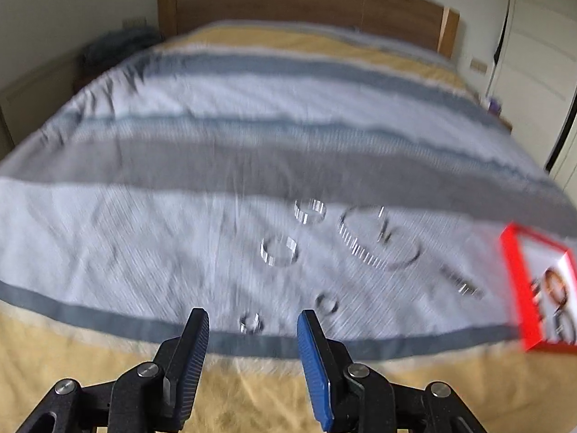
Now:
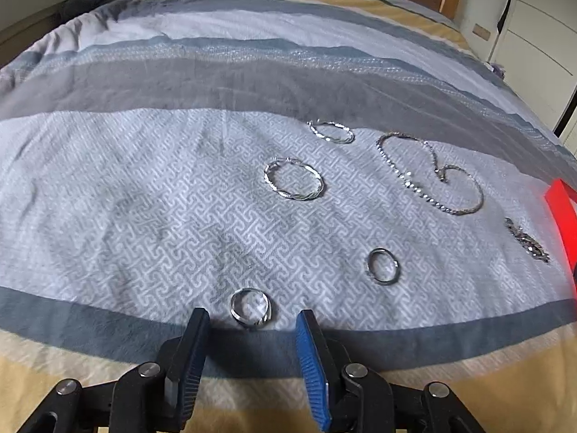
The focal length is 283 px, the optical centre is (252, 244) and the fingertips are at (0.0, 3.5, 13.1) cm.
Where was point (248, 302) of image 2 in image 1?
[248, 321]
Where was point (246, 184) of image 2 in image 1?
[249, 254]
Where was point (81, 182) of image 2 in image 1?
[147, 247]
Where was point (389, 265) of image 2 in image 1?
[331, 301]
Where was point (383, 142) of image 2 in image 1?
[345, 217]
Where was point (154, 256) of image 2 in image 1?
[198, 296]
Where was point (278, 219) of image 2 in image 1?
[266, 276]
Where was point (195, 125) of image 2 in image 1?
[218, 209]
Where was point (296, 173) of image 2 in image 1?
[280, 247]
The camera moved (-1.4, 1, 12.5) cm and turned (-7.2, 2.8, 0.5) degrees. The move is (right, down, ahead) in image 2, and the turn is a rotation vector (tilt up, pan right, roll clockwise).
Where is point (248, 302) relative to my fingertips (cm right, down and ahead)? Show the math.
Same point in image 1: (248, 321)
Lens distortion: too large to triangulate
Depth by eye ≈ 13.0 cm
Right of the camera = (x − centre x) × depth ÷ focal length = (248 − 252) × 13.0 ÷ 283 = -0.2 cm
Down from the camera = (y − centre y) × depth ÷ focal length = (302 − 244) × 13.0 ÷ 283 = 2.7 cm
Offset = (right, down, depth) − fingertips = (-0.2, 2.7, 13.0) − (0.0, 3.5, 13.1) = (-0.2, -0.8, -0.1) cm
Between the fingers? yes
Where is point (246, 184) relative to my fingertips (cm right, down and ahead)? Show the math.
Same point in image 1: (249, 254)
Lens distortion: small
Without the rotation = (249, 254) rotated by (7.2, -2.8, -0.5) degrees = (235, 218)
Shift in y = 218 − 184 = 34 px
Pixels from centre = 218 − 244 = -26 px
Depth = (focal length × move down − pixels from centre × move ahead) ÷ shift = (283 × 1 − (-26) × 12.5) ÷ 34 = (283 − (-325)) ÷ 34 = 608 ÷ 34 = 17.9 cm
Right of the camera = (x − centre x) × depth ÷ focal length = (246 − 252) × 17.9 ÷ 283 = -0.4 cm
Down from the camera = (y − centre y) × depth ÷ focal length = (184 − 244) × 17.9 ÷ 283 = -3.8 cm
Offset = (right, down, depth) − fingertips = (-0.4, -3.8, 17.9) − (0.0, 3.5, 13.1) = (-0.4, -7.3, 4.8) cm
Between the fingers? no
